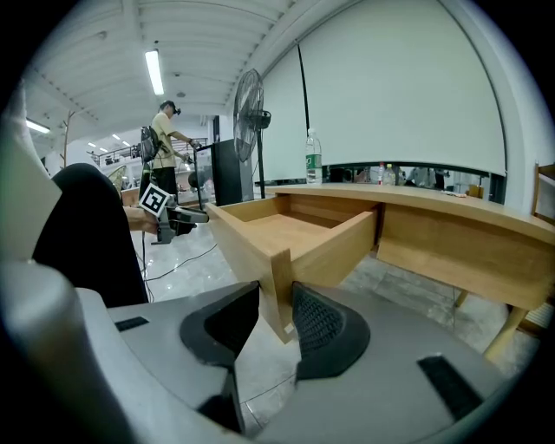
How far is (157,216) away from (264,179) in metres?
2.28

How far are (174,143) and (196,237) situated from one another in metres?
7.75

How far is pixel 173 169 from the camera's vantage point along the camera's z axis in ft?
4.24

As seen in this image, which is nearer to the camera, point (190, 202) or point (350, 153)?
point (350, 153)

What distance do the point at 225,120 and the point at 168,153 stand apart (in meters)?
3.15

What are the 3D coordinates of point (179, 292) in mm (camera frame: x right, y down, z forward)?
(-500, 372, 529)

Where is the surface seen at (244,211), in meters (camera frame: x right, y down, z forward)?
(-0.095, -0.026, 0.366)

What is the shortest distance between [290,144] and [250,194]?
0.90m

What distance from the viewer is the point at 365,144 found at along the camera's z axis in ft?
2.91

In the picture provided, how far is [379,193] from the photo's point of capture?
0.18m

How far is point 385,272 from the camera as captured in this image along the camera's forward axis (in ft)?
1.85

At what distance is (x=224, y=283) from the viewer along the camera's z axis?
24.35 inches

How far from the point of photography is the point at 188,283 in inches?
23.63

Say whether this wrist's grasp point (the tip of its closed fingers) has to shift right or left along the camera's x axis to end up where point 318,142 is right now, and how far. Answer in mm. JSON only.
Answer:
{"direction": "right", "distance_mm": 168}

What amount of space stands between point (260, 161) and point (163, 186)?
1210 millimetres

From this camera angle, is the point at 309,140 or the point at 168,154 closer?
the point at 309,140

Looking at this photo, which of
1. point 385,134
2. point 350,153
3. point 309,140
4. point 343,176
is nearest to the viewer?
point 309,140

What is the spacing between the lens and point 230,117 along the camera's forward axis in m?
2.92

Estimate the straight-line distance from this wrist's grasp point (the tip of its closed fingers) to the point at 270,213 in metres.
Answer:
0.32

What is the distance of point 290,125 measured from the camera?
1552 mm

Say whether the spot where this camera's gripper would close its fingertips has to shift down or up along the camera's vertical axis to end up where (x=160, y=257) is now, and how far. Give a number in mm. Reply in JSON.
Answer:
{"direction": "down", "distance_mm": 253}

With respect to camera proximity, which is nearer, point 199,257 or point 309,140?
point 309,140

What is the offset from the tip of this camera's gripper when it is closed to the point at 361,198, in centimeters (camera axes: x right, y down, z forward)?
(14.0, -8.8, 8.1)

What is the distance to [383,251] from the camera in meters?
0.21

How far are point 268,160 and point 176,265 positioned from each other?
204.3 cm

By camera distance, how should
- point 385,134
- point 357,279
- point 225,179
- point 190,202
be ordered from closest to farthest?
1. point 357,279
2. point 385,134
3. point 225,179
4. point 190,202

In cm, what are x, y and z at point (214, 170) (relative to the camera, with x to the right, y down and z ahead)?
(-83.3, -65.8, 157.7)
